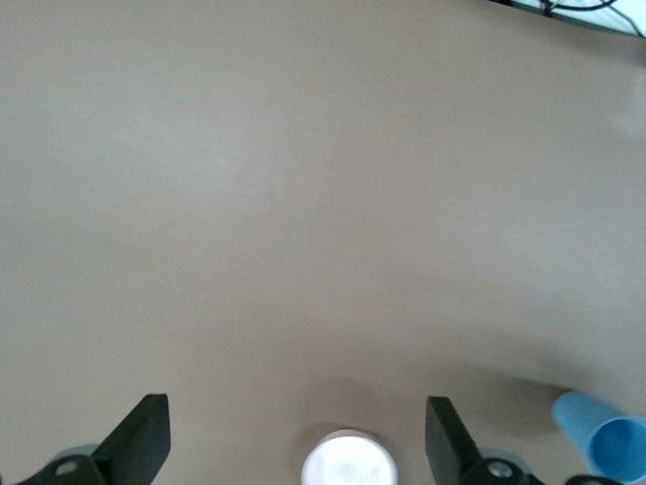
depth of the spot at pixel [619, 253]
0.570 metres
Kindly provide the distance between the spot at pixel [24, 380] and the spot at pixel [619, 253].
0.843 metres
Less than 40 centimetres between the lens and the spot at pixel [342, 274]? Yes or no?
no
